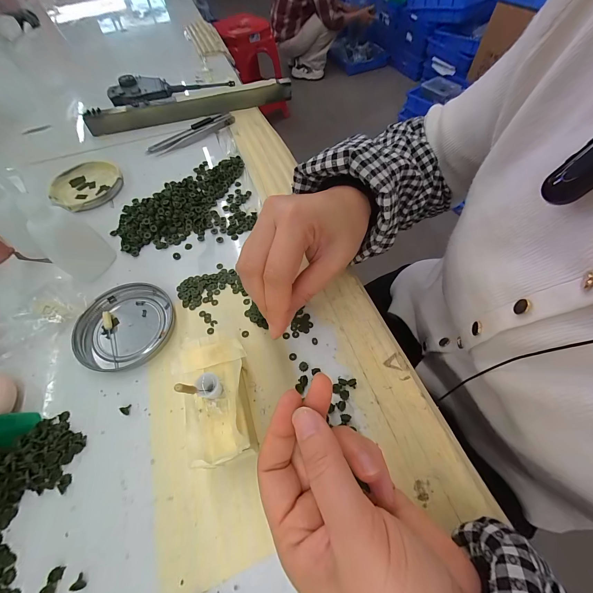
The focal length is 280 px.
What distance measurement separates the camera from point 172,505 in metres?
0.174

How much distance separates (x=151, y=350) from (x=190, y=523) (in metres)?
0.123

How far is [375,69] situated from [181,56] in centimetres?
194.9

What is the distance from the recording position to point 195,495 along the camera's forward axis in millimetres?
175

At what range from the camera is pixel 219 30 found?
5.086 ft

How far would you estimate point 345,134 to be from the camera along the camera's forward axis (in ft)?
7.063

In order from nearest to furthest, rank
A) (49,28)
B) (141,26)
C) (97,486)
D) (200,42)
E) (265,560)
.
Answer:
(265,560), (97,486), (200,42), (141,26), (49,28)

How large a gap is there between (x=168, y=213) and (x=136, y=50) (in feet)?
3.039

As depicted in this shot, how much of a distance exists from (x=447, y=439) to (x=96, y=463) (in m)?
0.238

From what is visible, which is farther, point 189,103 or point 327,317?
point 189,103

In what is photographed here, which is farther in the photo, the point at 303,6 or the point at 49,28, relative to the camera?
the point at 303,6

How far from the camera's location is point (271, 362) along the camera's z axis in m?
0.219

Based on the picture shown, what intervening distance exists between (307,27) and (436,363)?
268.8cm

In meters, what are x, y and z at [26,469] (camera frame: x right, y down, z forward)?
(-0.177, 0.113, 0.180)

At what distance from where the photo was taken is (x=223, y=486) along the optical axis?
175mm

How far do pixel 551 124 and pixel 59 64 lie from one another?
113.0 centimetres

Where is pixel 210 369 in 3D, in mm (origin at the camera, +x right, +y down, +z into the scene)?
(-58, 49, 185)

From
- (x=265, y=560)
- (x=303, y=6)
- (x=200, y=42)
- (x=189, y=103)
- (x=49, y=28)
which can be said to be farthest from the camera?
(x=303, y=6)

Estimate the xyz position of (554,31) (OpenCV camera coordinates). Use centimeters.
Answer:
(15.8, -16.3, 16.9)

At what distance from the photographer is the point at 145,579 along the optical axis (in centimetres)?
15.7

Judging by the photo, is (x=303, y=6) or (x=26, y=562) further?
(x=303, y=6)

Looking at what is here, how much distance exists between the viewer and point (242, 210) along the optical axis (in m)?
0.309

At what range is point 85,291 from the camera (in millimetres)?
257
